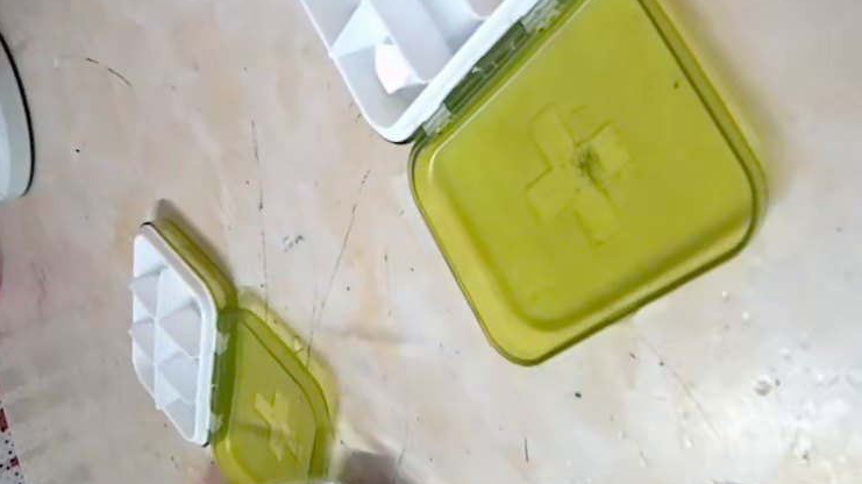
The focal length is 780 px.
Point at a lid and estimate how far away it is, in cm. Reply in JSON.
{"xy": [586, 186], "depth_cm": 20.8}
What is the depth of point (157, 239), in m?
0.365
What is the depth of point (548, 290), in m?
0.225
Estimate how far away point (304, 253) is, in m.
0.309
